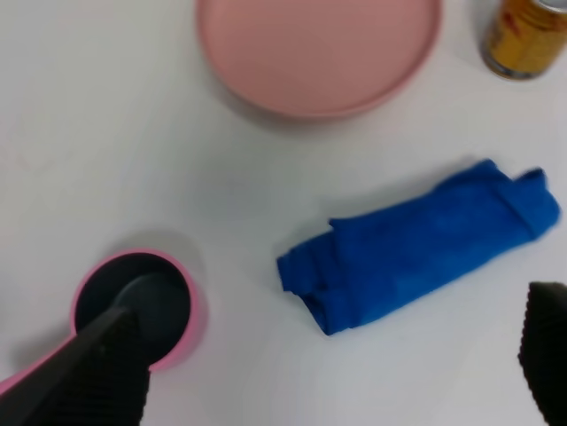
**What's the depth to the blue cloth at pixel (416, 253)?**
36.5 cm

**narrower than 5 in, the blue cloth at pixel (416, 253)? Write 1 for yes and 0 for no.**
1

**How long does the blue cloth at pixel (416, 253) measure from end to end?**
18.9 cm

